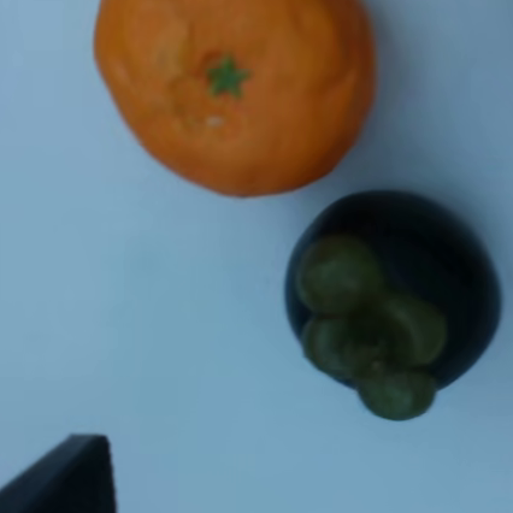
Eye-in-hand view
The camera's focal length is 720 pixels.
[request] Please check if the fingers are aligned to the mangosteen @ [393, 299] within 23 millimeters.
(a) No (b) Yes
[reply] (b) Yes
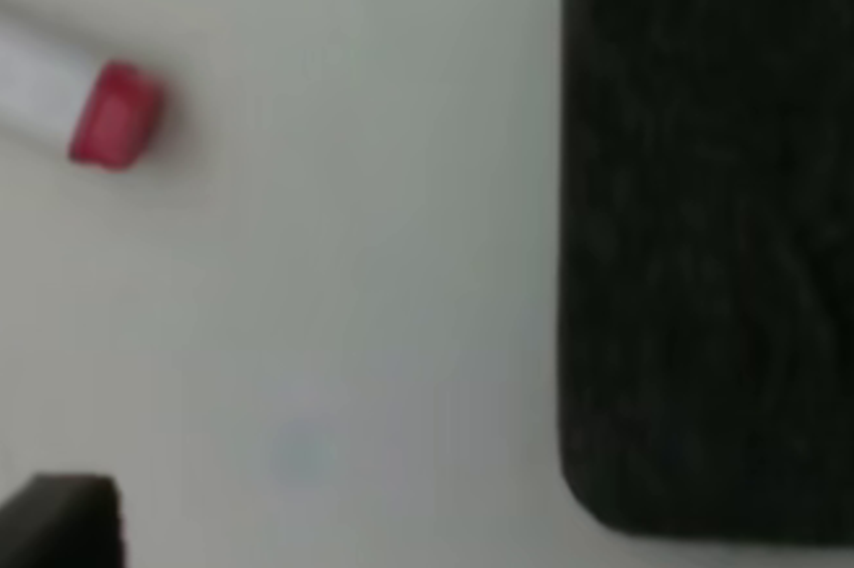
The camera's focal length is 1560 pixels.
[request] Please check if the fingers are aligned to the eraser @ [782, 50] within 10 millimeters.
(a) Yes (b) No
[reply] (b) No
